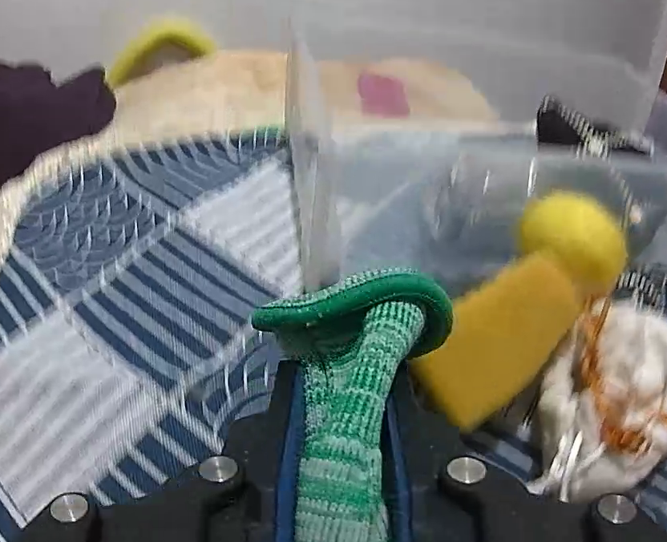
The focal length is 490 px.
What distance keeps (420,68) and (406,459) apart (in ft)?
0.92

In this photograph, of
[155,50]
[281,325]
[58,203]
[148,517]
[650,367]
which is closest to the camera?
[148,517]

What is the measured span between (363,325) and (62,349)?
0.14 metres

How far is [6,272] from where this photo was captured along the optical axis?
0.663ft

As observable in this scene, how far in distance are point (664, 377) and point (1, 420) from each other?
26.6 cm

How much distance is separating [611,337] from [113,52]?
5.138 feet

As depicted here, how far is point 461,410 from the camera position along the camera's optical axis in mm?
160

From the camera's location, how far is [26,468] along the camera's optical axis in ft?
0.47

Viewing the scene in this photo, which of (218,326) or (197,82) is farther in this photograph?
(197,82)

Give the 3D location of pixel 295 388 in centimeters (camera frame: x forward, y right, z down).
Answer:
(10.5, -0.8, 2.6)

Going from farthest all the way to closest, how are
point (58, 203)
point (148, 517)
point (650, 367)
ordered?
1. point (58, 203)
2. point (650, 367)
3. point (148, 517)

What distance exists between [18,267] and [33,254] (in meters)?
0.01

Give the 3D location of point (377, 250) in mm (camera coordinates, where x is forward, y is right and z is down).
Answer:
(205, 19, -9)

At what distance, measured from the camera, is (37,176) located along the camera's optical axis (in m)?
0.27

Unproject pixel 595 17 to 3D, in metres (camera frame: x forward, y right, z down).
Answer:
(1.652, 1.094, -1.055)

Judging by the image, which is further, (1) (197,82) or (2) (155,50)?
(2) (155,50)

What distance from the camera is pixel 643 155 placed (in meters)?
0.25

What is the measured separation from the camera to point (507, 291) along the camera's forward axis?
0.551 ft

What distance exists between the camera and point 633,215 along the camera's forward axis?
212mm

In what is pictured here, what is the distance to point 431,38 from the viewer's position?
289 mm

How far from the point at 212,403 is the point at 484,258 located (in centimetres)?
13.5

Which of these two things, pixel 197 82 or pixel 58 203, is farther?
pixel 197 82

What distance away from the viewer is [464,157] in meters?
0.17
